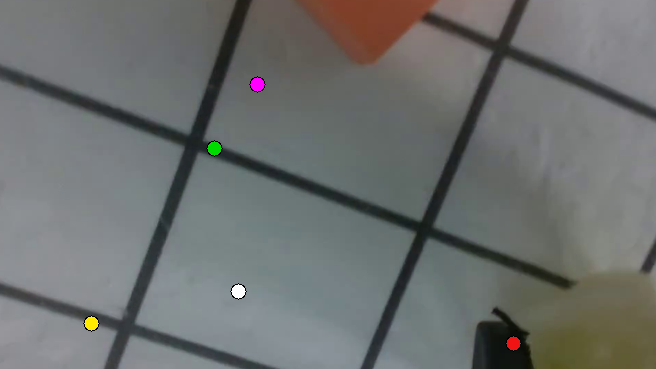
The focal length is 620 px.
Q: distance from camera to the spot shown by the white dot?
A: ~12.7 cm
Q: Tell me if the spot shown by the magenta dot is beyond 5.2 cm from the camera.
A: yes
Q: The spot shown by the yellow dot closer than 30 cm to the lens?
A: yes
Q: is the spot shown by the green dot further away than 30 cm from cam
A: no
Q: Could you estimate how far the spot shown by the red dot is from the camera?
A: ~10.2 cm
